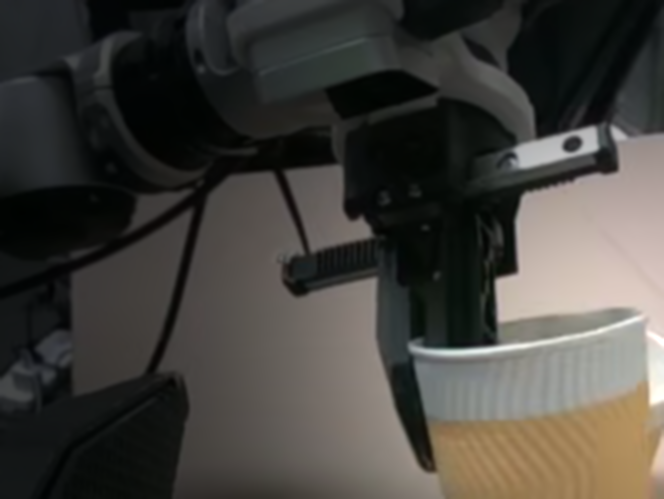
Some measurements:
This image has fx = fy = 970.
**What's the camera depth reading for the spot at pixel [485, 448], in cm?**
Somewhere near 25.3 cm.

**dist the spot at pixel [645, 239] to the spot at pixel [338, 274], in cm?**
Best guess: 41.6 cm.

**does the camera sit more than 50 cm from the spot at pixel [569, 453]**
Nope.

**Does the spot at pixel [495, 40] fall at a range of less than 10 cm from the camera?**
Nope.

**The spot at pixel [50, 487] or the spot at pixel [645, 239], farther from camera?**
Farther: the spot at pixel [645, 239]

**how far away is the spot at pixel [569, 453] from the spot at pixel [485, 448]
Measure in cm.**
Approximately 2.2 cm.

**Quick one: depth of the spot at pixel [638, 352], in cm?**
I'd estimate 25.3 cm.

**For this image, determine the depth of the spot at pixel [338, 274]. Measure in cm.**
Roughly 35.6 cm from the viewpoint.

